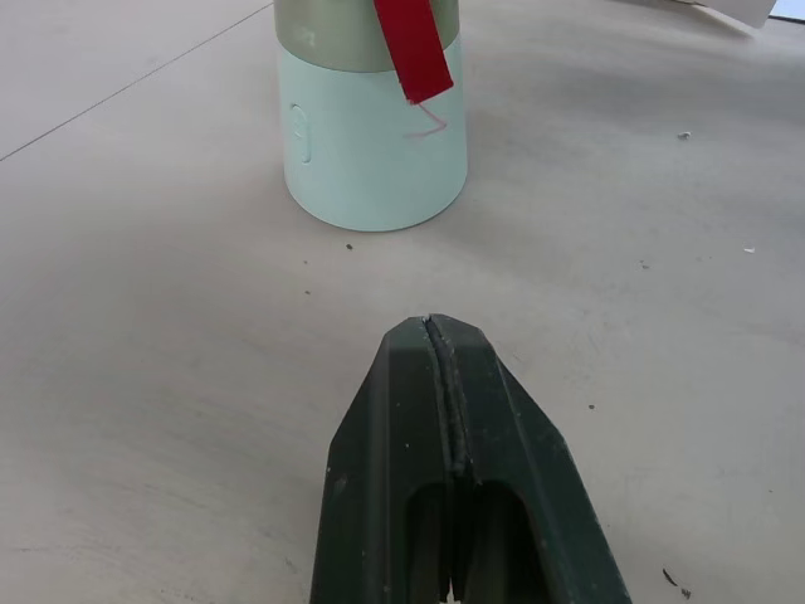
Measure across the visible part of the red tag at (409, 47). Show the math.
Actual span ≈ 1.4 cm
Edge pixels: (390, 53), (439, 39)
Span in pixels = √((439 − 390)² + (53 − 39)²) = 51 px
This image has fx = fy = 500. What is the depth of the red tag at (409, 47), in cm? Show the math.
Depth = focal length × actual span ÷ span in pixels = 500 × 1.4 ÷ 51 = 13.7 cm
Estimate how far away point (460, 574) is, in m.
0.066
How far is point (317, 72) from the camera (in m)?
0.159
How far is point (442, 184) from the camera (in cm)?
19.6
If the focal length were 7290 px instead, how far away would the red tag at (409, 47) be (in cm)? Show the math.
Depth = focal length × actual span ÷ span in pixels = 7290 × 1.4 ÷ 51 = 200.1 cm
